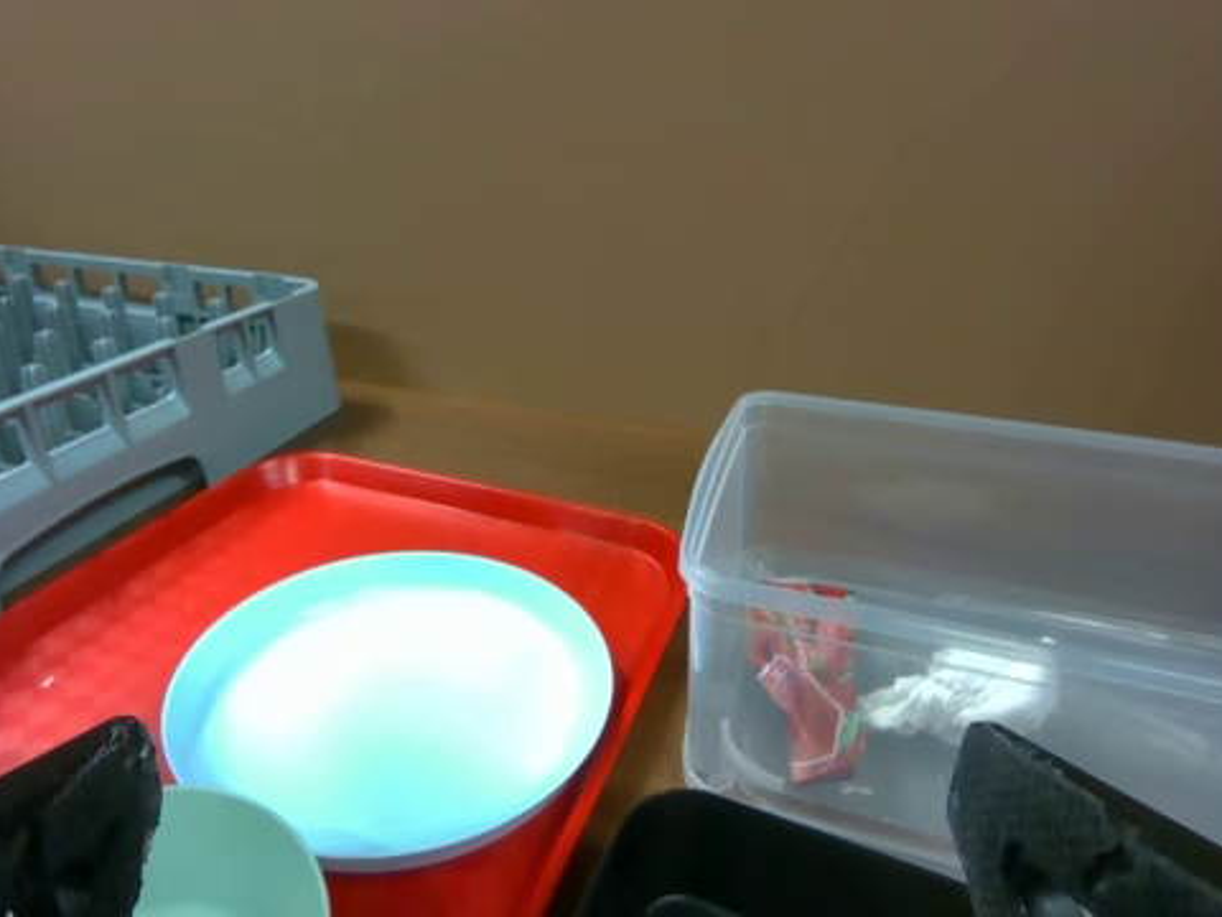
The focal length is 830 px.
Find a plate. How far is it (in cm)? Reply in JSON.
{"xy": [390, 699], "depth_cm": 36.1}
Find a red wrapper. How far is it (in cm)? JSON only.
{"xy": [798, 645], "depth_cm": 27.4}
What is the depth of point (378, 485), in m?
0.535
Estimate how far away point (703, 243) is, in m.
0.574
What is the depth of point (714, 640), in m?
0.287
